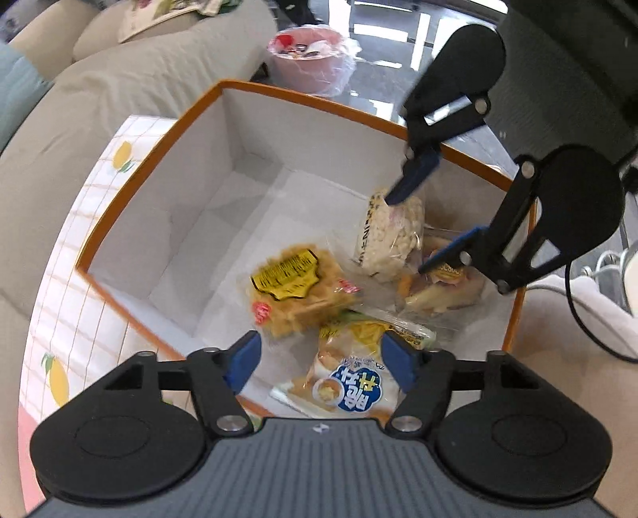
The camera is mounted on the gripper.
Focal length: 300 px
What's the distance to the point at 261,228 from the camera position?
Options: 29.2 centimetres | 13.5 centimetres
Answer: 29.2 centimetres
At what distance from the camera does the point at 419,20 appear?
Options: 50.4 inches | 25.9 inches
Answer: 50.4 inches
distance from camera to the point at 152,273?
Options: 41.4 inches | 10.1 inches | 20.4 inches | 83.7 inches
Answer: 10.1 inches
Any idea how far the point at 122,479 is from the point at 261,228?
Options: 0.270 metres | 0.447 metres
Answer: 0.270 metres
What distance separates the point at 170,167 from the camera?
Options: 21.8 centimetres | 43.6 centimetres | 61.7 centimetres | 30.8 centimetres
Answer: 21.8 centimetres
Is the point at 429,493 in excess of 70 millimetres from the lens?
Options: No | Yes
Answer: No
